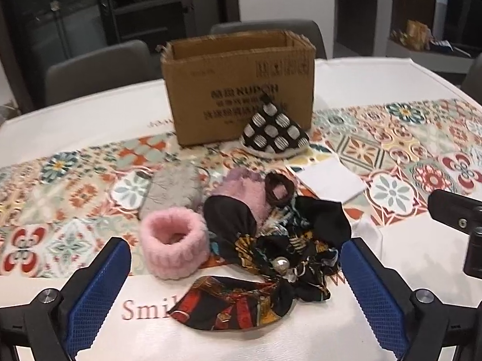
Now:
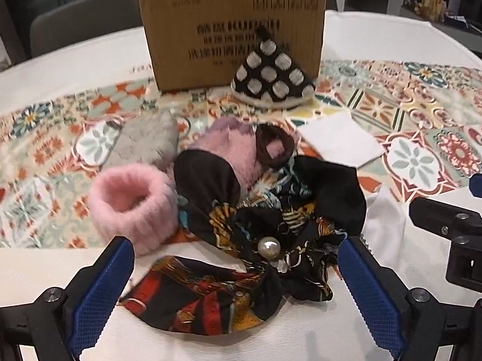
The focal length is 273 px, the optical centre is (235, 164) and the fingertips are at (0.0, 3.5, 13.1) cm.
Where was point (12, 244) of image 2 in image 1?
[59, 275]
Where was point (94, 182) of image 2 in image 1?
[142, 222]
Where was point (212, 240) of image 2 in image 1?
[238, 262]
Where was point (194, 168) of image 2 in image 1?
[220, 209]
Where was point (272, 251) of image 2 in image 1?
[283, 267]
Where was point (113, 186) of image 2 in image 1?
[157, 225]
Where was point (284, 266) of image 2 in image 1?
[293, 277]
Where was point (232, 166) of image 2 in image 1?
[249, 207]
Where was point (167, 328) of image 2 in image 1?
[209, 328]
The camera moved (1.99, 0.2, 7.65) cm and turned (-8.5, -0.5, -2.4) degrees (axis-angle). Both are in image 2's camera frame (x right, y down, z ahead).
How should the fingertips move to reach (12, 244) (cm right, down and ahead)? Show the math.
Same point in image 1: (59, 275)
Lens distortion: too large to triangulate
Estimated depth ≈ 21.6 cm
Right of the camera ≈ -24.6 cm
Down from the camera ≈ 8.8 cm
From the fingertips = (right, down, depth) - fingertips = (-24.6, 8.8, 21.6) - (0.0, 3.5, 13.1) = (-24.6, 5.3, 8.5) cm
Would closing now pinch that exact spot? no
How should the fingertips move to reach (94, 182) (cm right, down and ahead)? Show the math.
Same point in image 1: (142, 222)
Lens distortion: too large to triangulate
Estimated depth ≈ 20.6 cm
Right of the camera ≈ -11.7 cm
Down from the camera ≈ 1.5 cm
From the fingertips = (right, down, depth) - fingertips = (-11.7, 1.5, 20.6) - (0.0, 3.5, 13.1) = (-11.7, -2.0, 7.5) cm
Would closing now pinch that exact spot? no
